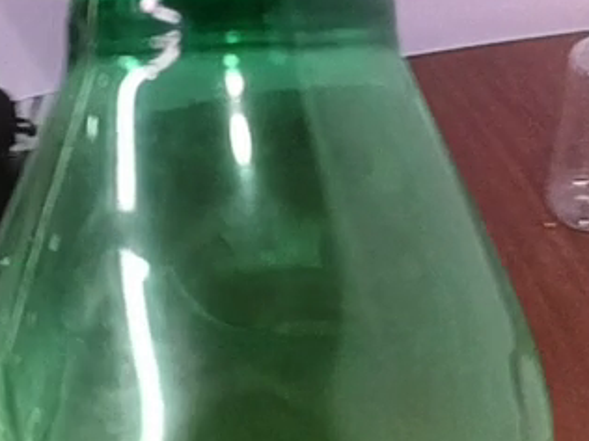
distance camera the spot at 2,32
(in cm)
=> 63.1 centimeters
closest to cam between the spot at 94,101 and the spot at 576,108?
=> the spot at 94,101
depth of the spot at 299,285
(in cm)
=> 5.3 centimeters
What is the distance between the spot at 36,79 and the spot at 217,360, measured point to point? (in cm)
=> 71.5 centimeters
